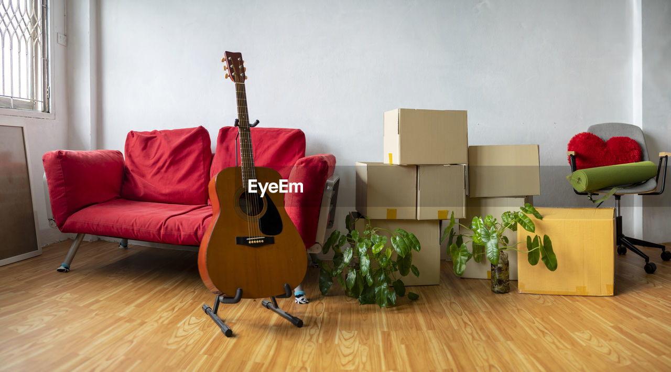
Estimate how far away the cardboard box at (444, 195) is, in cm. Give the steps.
Opposite edges: (441, 165), (441, 219)
Actual span ~ 28.7 cm
Apparent span = 219 - 165 = 54 px
Focal length ~ 390 px
Distance from the camera = focal length * actual span / apparent span = 390 * 28.7 / 54 = 207.3 cm
